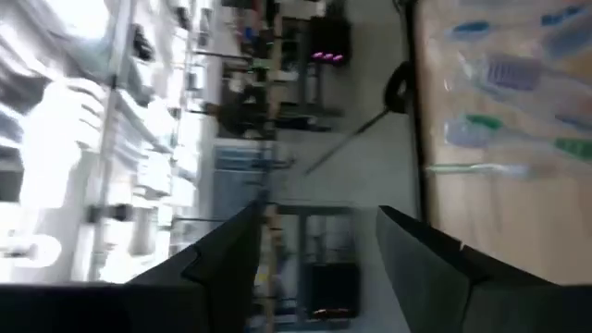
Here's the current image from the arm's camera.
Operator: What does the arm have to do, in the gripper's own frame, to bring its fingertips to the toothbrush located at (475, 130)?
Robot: 248 millimetres to the right / 40 millimetres down / 331 millimetres forward.
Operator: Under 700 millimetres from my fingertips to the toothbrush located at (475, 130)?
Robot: Yes.
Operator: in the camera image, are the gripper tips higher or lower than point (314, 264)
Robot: Higher.
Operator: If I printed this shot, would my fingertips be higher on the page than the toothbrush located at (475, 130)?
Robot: No.
